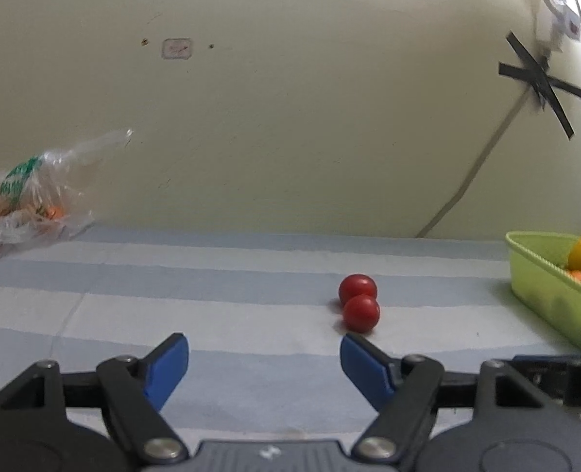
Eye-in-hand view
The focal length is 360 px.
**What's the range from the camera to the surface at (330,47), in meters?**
Depth: 0.405 m.

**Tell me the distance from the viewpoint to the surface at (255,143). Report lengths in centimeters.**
The camera is 43.6 cm from the surface at (255,143).

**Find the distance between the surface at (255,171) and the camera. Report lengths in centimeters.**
I'd say 44.8 cm.

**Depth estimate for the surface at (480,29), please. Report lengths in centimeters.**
40.6 cm or so.

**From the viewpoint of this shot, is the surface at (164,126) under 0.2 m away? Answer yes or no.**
no

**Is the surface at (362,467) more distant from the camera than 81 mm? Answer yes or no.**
no

